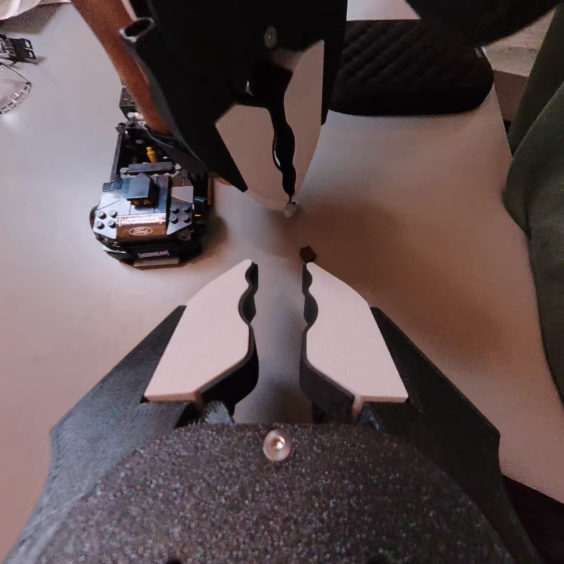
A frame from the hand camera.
[request] Camera distance of point [421, 70]?
A: 5 inches
B: 2 inches
C: 3 inches
D: 9 inches
[reply] D
[request] From this vantage point, how far off is point [198, 202]?
A: 22 inches
B: 12 inches
C: 41 inches
D: 7 inches
[reply] D
[request] What is the distance between point [283, 195] and point [484, 138], measured point to point?
A: 9 inches
B: 17 inches
C: 5 inches
D: 2 inches
[reply] A
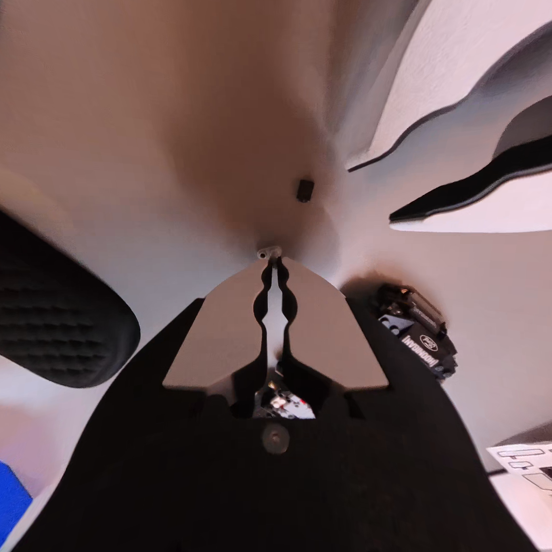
[request] Camera distance of point [418, 175]?
A: 5 inches
B: 3 inches
[reply] A
[request] From this vantage point, how far off is point [478, 300]?
A: 6 inches
B: 4 inches
[reply] A
[request] What is the distance between point [478, 300] and point [373, 57], measured point to point?
A: 3 inches
B: 11 inches
C: 6 inches
D: 2 inches
[reply] C
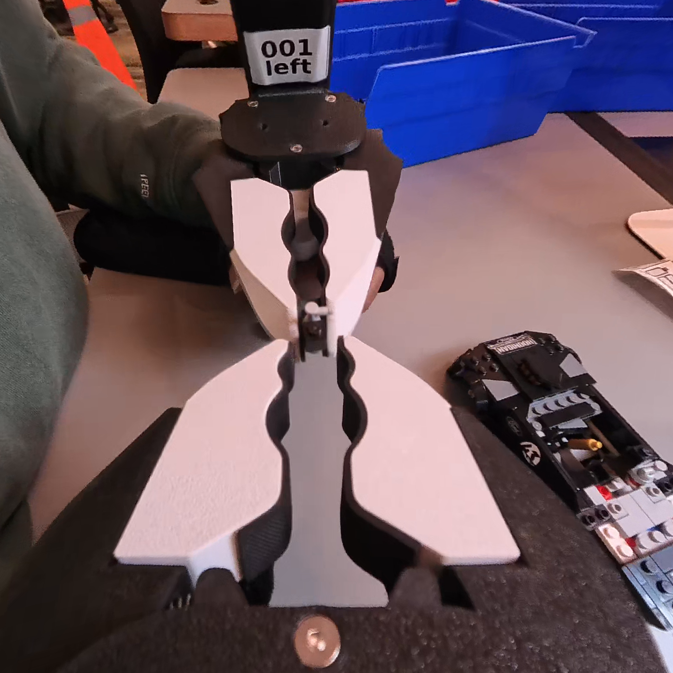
[request] Camera distance of point [362, 585]?
A: 14 inches
B: 7 inches
[reply] B
[request] From this vantage point, how far off is point [495, 109]?
A: 9 inches
B: 13 inches
C: 18 inches
[reply] C
[request] What is the distance between point [590, 604] and point [573, 421], measured point to point?
A: 7 inches
B: 5 inches
[reply] A
